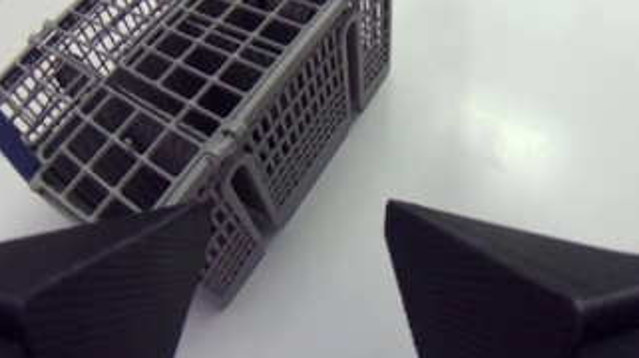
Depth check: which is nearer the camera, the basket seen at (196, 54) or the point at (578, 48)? the basket seen at (196, 54)
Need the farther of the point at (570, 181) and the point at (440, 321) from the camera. the point at (570, 181)
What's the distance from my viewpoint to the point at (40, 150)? 16.9cm
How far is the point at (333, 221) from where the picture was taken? 27.6cm
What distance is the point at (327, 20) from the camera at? 19.3cm
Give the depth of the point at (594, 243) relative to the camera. 24.8cm
